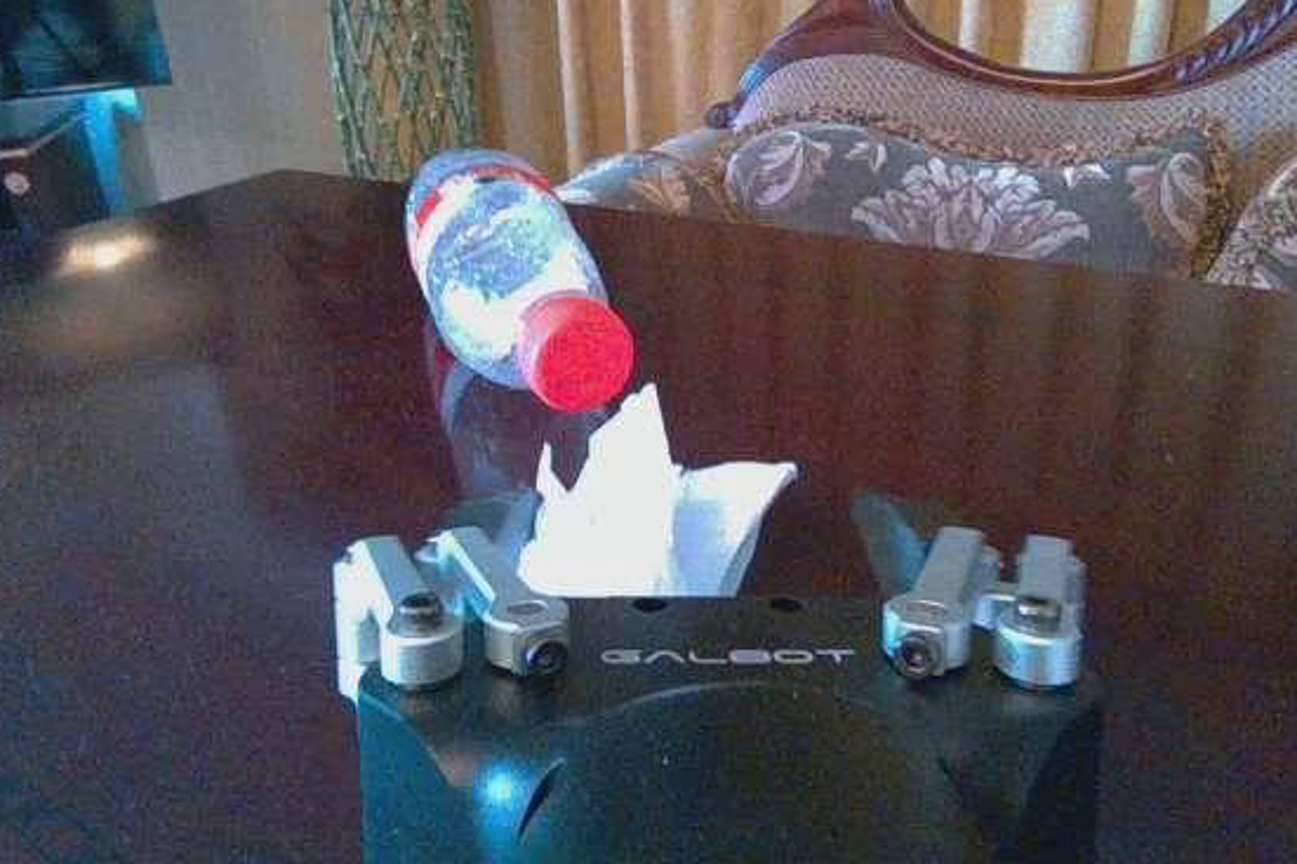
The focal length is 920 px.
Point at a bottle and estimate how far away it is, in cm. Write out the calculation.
Position in the image: (511, 286)
Endpoints: (437, 322), (583, 247)
Span in pixels = √((583 - 437)² + (322 - 247)²) = 164 px
Physical span ≈ 5.7 cm
Depth = focal length · physical span / span in pixels = 920 · 5.7 / 164 = 32.0 cm
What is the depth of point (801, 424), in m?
0.296
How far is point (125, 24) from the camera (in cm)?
200.5
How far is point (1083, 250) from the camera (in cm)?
121.8
